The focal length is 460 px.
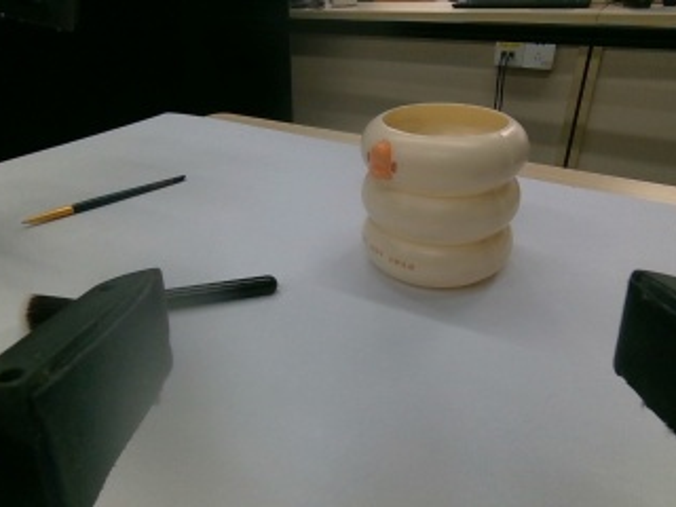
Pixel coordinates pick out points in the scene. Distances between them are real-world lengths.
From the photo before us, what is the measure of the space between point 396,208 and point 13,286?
0.267 meters

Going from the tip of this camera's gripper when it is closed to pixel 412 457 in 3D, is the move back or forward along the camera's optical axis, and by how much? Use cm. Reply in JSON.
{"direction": "forward", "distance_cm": 8.2}

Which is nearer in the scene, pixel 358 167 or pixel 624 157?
pixel 358 167

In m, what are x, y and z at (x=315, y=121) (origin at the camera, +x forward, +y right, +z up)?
(1.884, -0.090, 0.543)

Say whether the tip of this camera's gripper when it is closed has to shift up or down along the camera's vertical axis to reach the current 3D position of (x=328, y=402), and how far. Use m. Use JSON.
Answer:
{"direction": "down", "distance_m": 0.064}

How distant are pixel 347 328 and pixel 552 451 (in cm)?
12.1

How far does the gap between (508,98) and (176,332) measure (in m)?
1.449

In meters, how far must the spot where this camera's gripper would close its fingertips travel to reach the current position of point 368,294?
0.184

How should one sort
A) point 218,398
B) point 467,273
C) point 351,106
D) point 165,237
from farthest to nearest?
point 351,106 → point 165,237 → point 467,273 → point 218,398

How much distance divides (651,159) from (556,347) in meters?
1.382

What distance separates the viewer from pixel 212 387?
9.17 inches

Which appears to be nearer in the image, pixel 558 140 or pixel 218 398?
pixel 218 398

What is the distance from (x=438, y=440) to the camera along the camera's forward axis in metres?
0.200

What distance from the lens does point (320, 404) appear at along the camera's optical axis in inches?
8.70

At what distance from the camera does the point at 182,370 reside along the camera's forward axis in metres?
0.244

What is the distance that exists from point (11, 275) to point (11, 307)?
0.045 metres

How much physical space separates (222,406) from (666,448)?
0.652ft

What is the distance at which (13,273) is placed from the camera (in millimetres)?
333

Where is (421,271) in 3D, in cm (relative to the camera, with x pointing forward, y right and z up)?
(28.3, 5.2, -1.1)

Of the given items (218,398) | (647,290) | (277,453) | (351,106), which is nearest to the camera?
(647,290)

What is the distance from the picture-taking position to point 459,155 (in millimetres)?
245

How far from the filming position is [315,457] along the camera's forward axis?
19.7cm

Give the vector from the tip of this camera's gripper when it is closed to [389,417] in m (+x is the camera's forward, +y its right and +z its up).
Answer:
(0.101, 0.012, -0.068)

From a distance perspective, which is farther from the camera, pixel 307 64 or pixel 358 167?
pixel 307 64

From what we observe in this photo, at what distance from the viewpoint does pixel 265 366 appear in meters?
0.244

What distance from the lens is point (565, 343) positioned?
0.817ft

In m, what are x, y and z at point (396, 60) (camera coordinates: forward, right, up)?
(1.586, 0.203, 0.674)
